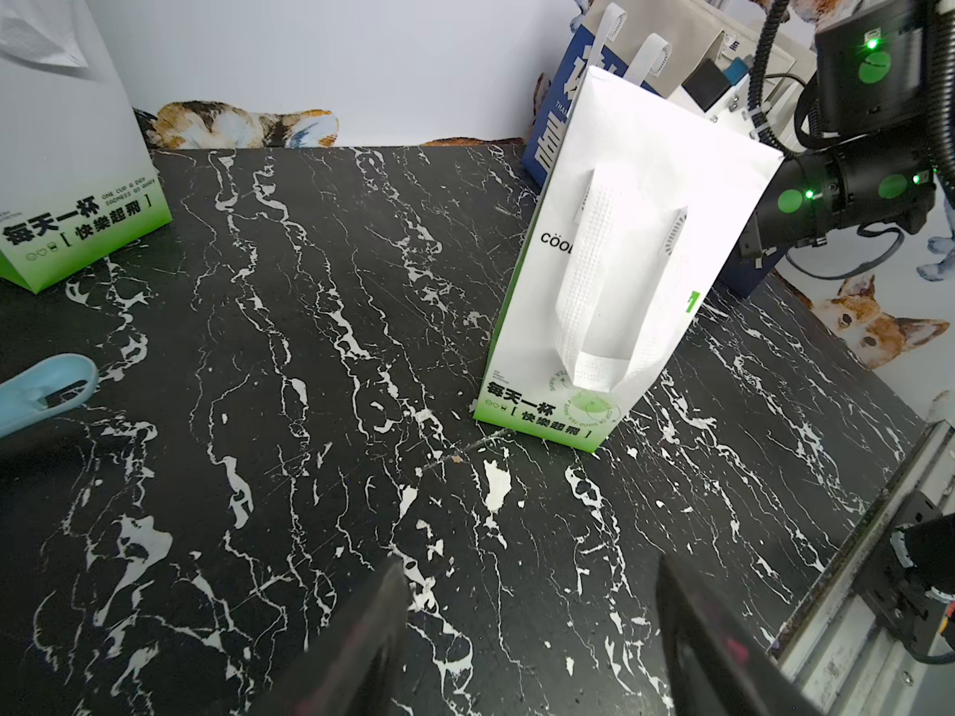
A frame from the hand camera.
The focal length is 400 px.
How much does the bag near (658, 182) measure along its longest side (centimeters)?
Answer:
25.8 cm
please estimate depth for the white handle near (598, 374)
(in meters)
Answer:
0.274 m
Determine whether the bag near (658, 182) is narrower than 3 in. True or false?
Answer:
false
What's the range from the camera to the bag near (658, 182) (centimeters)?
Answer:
21.6 cm
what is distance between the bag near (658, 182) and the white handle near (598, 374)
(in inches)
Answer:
4.7 in
